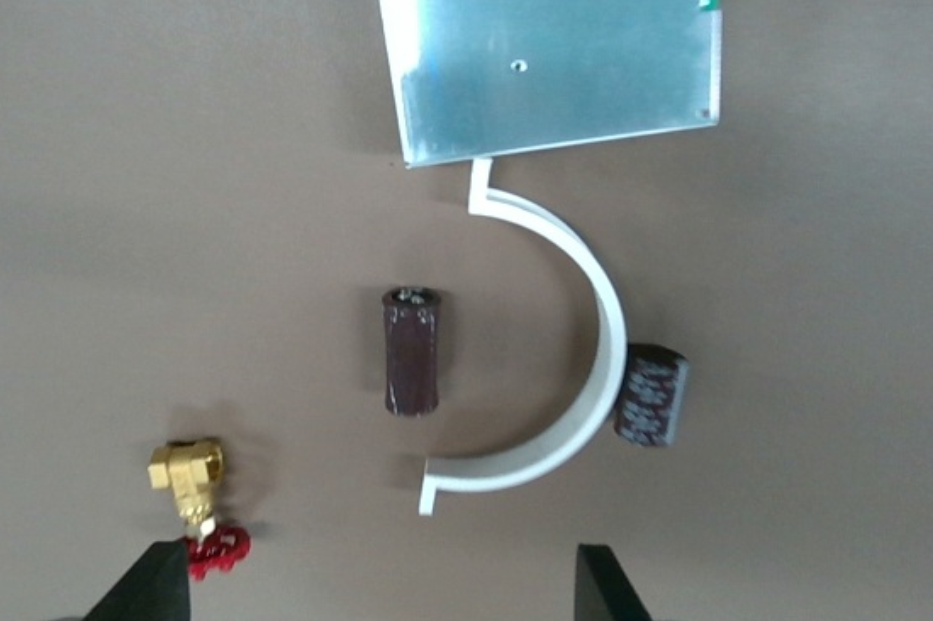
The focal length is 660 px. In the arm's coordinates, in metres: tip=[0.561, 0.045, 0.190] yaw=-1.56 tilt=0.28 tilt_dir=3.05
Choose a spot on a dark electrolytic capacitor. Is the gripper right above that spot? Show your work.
Dark electrolytic capacitor: pixel (411, 307)
Spot straight below the gripper: (410, 333)
Error right in the image: about 0.000 m
Error up in the image: about 0.013 m
Image right, in the arm's axes = (cos(yaw), sin(yaw)) = (cos(-1.56), sin(-1.56)) = (0.011, -1.000)
Image up, in the arm's axes = (-sin(yaw), cos(yaw)) = (1.000, 0.011)
Move = error right * image right + error up * image up = 0.000 * (0.011, -1.000) + 0.013 * (1.000, 0.011) = (0.013, 0.000) m
Goal = tip + move = (0.561, 0.045) + (0.013, 0.000) = (0.574, 0.045) m
Length of the move = sqrt(0.013^2 + 0.000^2) = 0.013 m
Lined up (within 0.02 m)? 0.013 < 0.02, so yes
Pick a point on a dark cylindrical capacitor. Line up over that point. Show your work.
Dark cylindrical capacitor: pixel (657, 370)
Spot straight below the gripper: (410, 333)
Error right in the image: about 0.122 m
Error up in the image: about -0.020 m
Image right, in the arm's axes = (cos(yaw), sin(yaw)) = (cos(-1.56), sin(-1.56)) = (0.011, -1.000)
Image up, in the arm's axes = (-sin(yaw), cos(yaw)) = (1.000, 0.011)
Move = error right * image right + error up * image up = 0.122 * (0.011, -1.000) + (-0.020) * (1.000, 0.011) = (-0.019, -0.122) m
Goal = tip + move = (0.561, 0.045) + (-0.019, -0.122) = (0.542, -0.077) m
Length of the move = sqrt((-0.019)^2 + (-0.122)^2) = 0.123 m
Lined up before moving (within 0.02 m)? 0.123 >= 0.02, so no
